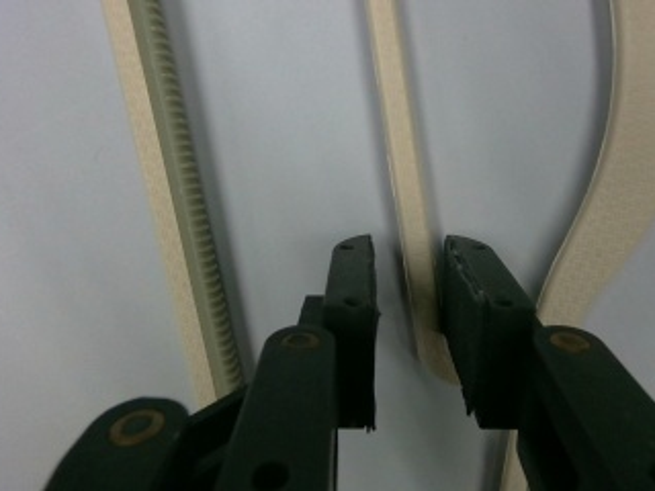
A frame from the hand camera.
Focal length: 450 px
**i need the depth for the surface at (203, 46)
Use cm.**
About 10.6 cm

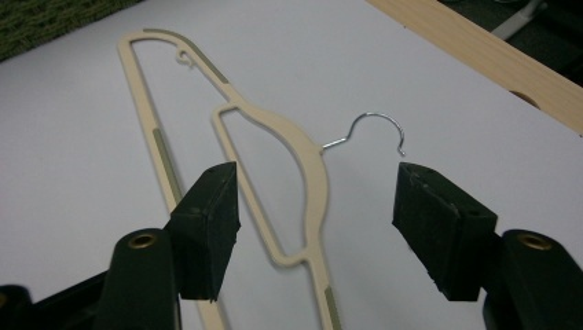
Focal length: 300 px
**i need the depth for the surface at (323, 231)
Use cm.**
About 22.8 cm

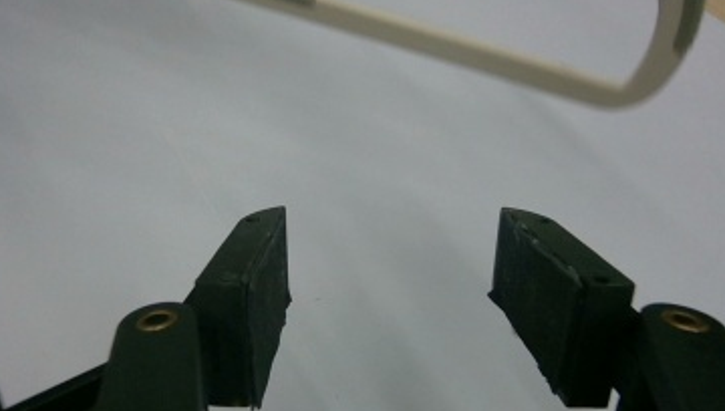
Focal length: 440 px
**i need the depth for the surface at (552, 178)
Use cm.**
About 24.0 cm

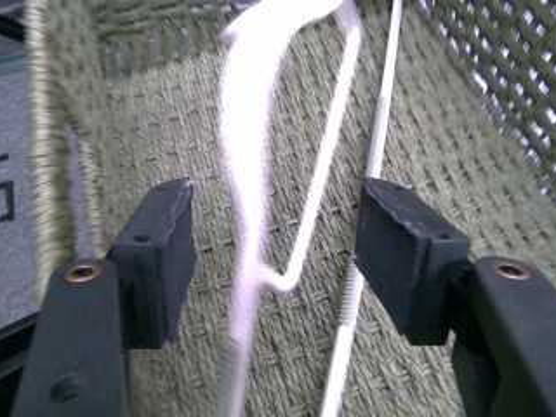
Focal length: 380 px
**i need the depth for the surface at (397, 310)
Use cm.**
About 8.9 cm

